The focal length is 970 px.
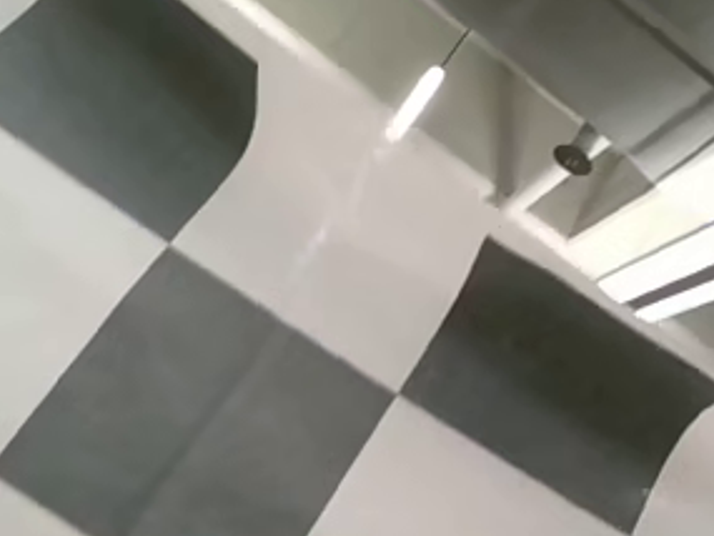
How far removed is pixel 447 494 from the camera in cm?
52.3

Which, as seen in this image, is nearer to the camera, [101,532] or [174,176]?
[101,532]

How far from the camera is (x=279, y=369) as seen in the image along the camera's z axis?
1.740 feet

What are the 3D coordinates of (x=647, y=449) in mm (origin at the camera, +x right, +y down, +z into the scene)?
(172, 107, 559)

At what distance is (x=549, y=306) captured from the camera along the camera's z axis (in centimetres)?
57.1

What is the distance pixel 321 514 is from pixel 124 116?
253mm

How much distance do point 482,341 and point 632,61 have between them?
6.688 feet

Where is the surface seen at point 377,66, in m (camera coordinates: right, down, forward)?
(0.069, -0.649, 3.180)

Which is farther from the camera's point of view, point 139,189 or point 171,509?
point 139,189

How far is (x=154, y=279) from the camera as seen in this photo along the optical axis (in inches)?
21.19

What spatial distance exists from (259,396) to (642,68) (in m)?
2.133

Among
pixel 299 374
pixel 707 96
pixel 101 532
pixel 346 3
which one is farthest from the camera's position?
pixel 346 3

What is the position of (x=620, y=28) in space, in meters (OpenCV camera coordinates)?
(0.639, -0.579, 2.344)

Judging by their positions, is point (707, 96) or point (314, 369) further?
point (707, 96)

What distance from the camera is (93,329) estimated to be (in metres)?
0.524

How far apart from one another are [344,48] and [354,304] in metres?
2.707

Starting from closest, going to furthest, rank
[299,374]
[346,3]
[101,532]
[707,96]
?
[101,532] < [299,374] < [707,96] < [346,3]

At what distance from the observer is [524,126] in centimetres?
336.0

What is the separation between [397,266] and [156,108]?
16.6 cm

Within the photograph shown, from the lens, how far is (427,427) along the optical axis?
53.6cm

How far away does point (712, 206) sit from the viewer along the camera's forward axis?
9.022ft

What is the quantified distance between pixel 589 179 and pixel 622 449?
3.054m

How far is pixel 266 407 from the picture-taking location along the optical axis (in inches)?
20.52
